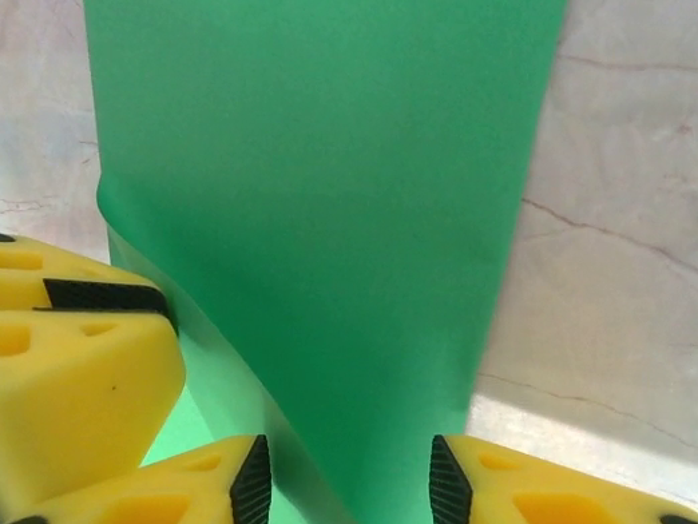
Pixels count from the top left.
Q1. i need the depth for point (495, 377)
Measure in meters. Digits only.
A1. 0.102

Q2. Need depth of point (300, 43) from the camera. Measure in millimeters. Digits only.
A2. 95

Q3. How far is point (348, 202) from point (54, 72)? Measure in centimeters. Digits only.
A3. 7.8

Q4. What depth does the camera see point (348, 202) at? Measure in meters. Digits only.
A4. 0.102

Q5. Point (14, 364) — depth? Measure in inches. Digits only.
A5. 2.7

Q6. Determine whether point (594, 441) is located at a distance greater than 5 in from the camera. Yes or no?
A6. No

